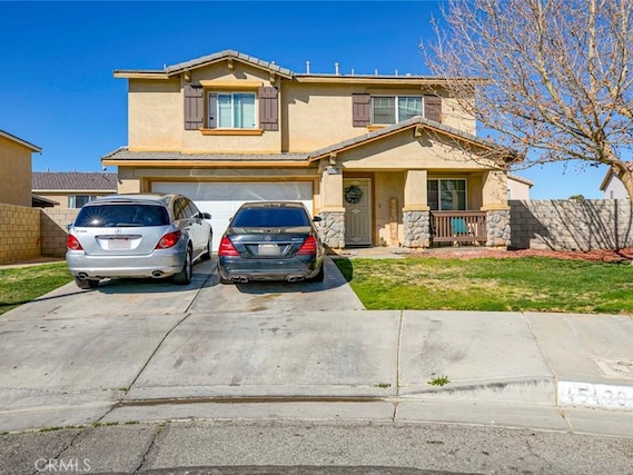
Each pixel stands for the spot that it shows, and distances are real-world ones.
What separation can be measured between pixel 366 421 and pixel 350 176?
12.1 meters

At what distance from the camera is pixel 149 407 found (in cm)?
432

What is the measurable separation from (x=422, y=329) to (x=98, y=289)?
6.15 meters

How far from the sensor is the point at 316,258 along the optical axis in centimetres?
779

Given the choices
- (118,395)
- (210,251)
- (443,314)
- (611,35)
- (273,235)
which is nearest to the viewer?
(118,395)

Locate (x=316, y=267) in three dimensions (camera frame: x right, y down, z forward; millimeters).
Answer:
(4, 523, 7842)

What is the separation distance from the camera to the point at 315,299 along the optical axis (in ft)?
25.0

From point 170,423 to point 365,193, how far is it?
491 inches

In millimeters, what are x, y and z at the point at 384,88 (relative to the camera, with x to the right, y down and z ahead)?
(2405, -5270, 15829)

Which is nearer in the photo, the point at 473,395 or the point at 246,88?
the point at 473,395

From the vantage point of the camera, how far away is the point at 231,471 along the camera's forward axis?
310 cm

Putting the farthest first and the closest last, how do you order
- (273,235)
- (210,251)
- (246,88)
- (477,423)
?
(246,88)
(210,251)
(273,235)
(477,423)

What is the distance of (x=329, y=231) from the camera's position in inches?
530

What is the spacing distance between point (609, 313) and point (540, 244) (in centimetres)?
932

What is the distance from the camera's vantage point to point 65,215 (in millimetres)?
15554

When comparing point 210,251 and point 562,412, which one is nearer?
point 562,412

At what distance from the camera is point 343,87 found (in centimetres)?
1575

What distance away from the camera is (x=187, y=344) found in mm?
5748

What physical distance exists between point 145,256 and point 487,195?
1047 cm

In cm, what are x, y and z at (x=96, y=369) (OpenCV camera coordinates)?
(-249, 150, 516)

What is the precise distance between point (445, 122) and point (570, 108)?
6.70m

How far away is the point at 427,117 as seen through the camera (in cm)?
1573

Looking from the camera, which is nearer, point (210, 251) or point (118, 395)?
point (118, 395)
